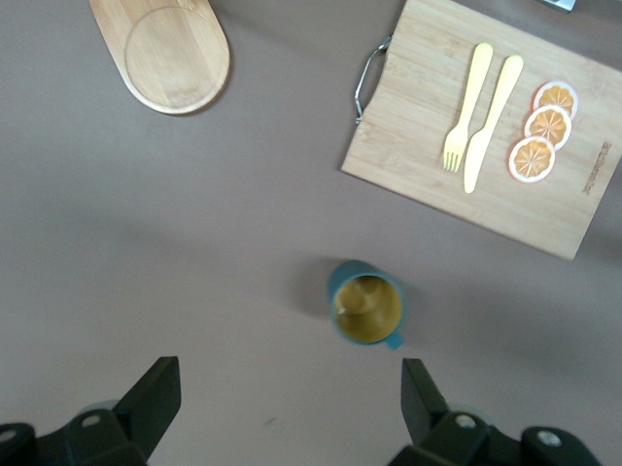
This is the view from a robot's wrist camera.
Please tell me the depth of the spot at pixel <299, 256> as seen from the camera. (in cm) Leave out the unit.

50.3

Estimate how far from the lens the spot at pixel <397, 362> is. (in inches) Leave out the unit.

20.5

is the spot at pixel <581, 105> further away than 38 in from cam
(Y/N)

N.

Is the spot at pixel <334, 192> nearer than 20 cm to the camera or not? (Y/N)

N.

